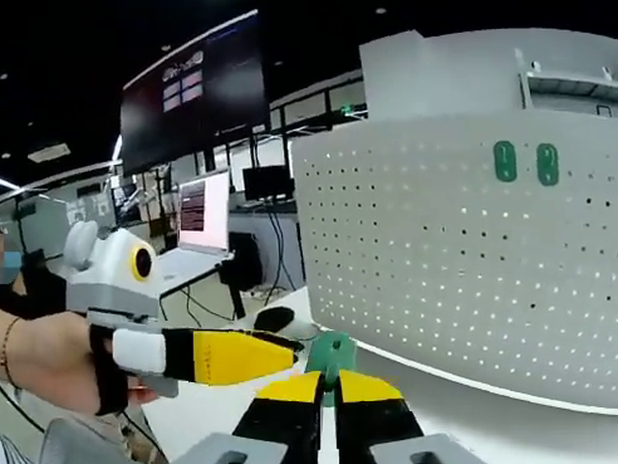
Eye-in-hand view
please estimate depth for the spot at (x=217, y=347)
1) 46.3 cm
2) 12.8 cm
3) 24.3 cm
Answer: 2
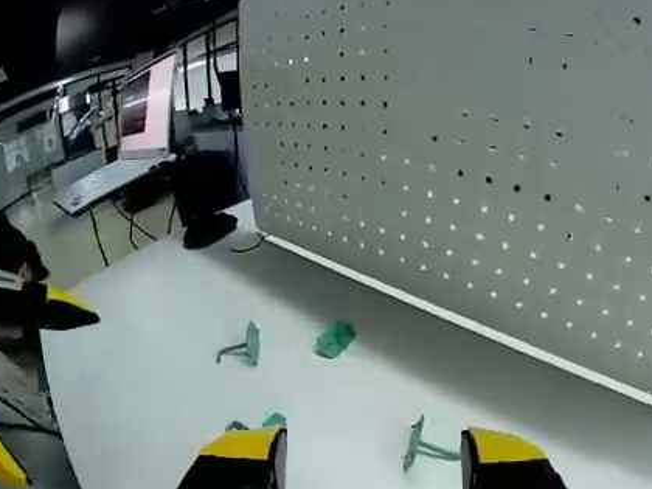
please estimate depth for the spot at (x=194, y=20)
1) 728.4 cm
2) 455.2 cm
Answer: 2
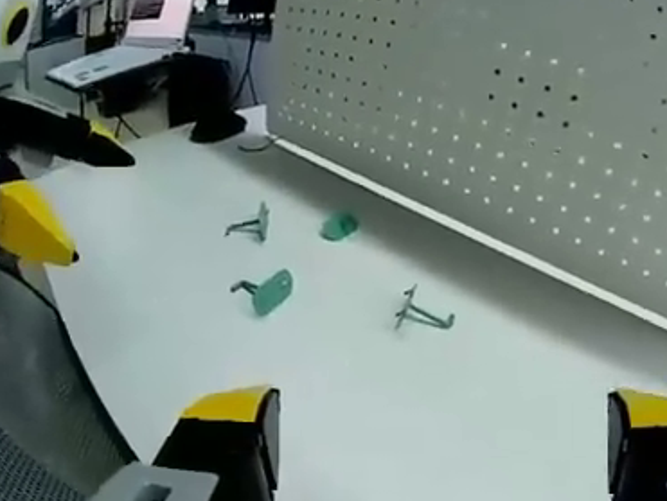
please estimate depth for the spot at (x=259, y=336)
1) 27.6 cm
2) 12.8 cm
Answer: 1
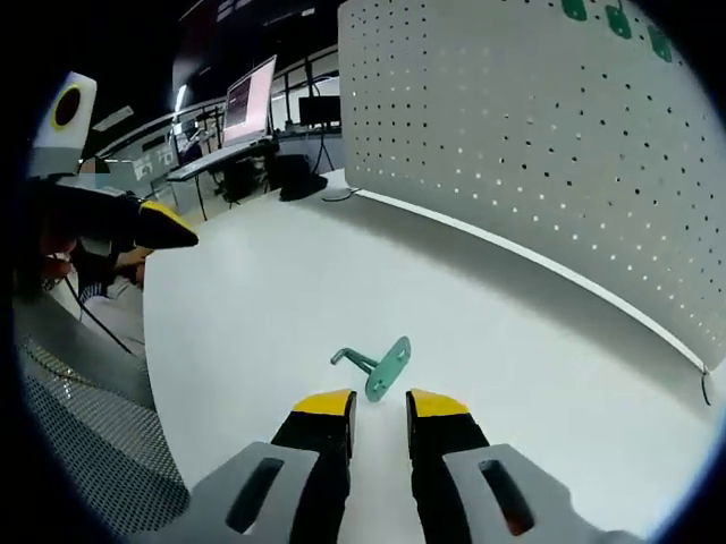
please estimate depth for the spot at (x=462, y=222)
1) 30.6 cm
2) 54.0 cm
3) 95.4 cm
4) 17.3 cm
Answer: 1
